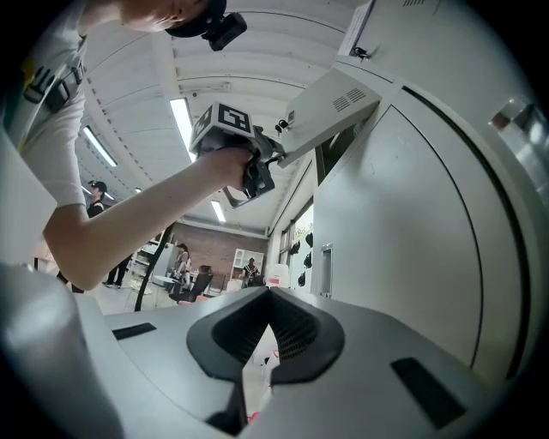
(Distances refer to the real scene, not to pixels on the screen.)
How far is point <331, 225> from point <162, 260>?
I'd say 4.361 metres.

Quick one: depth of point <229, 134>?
Looks like 0.160 metres.

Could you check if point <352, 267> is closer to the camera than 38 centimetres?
Yes.

